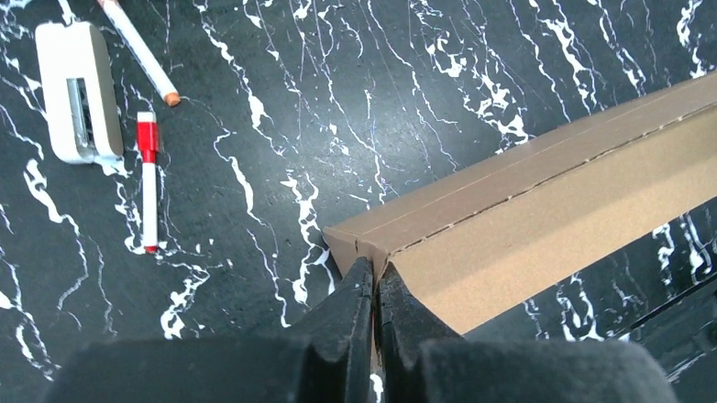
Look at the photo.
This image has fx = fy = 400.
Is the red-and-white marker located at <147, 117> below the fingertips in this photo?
no

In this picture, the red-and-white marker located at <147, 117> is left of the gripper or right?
left

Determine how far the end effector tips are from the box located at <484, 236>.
2.4 inches

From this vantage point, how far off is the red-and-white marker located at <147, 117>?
12.4 inches

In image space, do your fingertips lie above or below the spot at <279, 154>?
below

